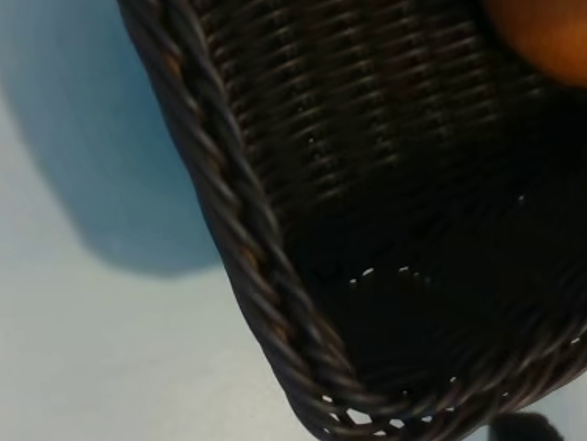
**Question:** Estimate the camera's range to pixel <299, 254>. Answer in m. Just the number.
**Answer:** 0.211

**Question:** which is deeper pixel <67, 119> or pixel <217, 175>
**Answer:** pixel <67, 119>

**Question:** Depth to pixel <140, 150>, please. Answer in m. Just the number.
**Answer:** 0.197

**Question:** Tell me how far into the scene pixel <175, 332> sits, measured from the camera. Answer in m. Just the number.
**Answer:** 0.208

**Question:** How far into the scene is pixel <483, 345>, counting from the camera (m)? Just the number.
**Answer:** 0.176

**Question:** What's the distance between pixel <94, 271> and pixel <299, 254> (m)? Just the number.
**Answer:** 0.052

